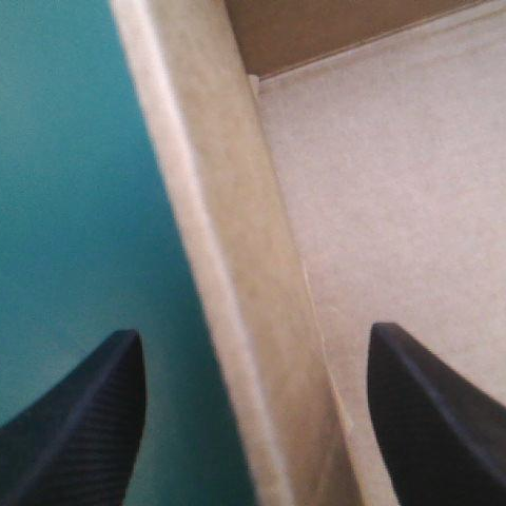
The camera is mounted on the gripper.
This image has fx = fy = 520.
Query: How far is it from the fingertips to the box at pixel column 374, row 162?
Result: 7 cm.
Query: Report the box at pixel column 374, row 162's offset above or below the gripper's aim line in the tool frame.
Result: Up: 3 cm.
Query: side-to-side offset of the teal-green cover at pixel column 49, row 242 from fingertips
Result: Left: 7 cm.
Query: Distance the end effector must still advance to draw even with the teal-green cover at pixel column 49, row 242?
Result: 6 cm.
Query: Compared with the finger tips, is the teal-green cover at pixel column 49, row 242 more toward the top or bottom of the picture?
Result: Top.
